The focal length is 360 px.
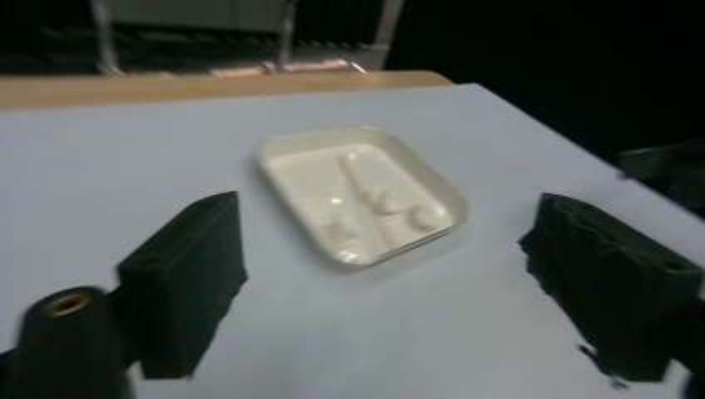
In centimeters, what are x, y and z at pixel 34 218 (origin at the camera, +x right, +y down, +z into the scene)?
(-19.7, 1.2, 22.1)

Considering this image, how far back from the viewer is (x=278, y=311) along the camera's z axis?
8.45 inches

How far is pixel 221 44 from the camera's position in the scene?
2046 mm

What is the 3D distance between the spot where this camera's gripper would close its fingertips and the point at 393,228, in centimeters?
18.2

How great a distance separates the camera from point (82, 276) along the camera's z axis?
20.1 centimetres

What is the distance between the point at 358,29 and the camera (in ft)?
8.229

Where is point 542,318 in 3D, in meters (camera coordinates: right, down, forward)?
(0.139, 0.087, 0.262)

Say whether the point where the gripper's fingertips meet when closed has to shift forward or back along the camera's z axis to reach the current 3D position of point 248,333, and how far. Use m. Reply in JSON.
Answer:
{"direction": "forward", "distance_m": 0.087}

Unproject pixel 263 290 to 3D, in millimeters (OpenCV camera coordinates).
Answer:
(-55, 56, 223)

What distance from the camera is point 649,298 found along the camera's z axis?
0.205 ft

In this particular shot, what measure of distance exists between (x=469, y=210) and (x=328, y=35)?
2.367m

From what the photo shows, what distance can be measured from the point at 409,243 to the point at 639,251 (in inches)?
7.67

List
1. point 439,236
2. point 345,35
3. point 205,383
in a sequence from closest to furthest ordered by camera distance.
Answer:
point 205,383
point 439,236
point 345,35

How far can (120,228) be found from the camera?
0.759 feet

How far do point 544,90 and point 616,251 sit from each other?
3.338 feet

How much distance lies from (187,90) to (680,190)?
464mm

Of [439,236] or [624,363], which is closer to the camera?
[624,363]

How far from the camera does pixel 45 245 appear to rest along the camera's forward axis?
8.24 inches

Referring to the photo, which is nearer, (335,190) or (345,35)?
(335,190)

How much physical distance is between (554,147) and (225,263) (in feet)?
1.781

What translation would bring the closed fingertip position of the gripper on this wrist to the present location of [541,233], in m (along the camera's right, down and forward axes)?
(0.038, 0.001, -0.023)

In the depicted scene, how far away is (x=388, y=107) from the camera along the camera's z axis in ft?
1.553

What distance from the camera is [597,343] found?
0.073 meters

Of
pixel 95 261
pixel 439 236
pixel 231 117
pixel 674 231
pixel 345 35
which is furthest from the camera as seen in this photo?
pixel 345 35

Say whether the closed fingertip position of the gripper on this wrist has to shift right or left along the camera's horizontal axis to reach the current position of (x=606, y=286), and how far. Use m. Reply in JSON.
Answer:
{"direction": "right", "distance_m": 0.041}

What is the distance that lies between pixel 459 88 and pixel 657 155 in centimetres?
34.5
